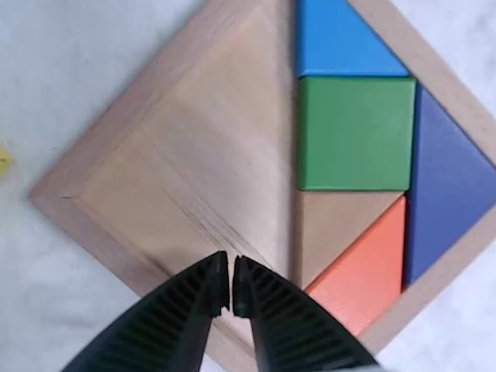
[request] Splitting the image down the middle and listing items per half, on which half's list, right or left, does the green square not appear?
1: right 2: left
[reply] 2: left
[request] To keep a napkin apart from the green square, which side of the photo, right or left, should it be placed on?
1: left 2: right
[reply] 1: left
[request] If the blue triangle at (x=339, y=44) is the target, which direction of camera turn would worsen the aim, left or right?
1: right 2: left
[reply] 2: left
